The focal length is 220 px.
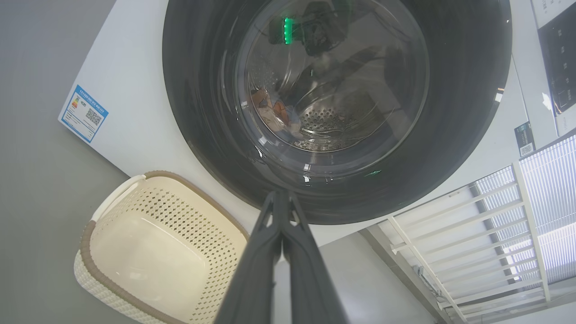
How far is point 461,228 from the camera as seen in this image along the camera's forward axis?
1577 mm

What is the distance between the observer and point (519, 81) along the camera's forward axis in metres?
0.30

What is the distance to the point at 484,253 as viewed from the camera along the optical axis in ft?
5.50

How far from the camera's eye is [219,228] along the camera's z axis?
50.3 centimetres

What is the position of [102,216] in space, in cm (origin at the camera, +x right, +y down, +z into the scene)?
(-26.5, 6.1, 30.0)

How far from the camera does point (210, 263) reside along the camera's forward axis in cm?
53.1

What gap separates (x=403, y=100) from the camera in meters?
0.34

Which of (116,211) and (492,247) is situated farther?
(492,247)

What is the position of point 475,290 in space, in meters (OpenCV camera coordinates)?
(1.669, 1.052, 1.893)

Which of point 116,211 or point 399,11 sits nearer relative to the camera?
point 399,11

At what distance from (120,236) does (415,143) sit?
1.882ft

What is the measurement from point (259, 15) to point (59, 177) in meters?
0.46

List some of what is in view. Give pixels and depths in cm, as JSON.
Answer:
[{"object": "white railing", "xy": [472, 233], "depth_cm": 158.9}]

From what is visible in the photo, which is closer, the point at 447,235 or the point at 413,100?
the point at 413,100

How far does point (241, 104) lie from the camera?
0.37 m

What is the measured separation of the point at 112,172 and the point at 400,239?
1.81 m

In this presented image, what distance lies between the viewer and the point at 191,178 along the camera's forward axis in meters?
0.45

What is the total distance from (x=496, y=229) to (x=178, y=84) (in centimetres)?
208.3
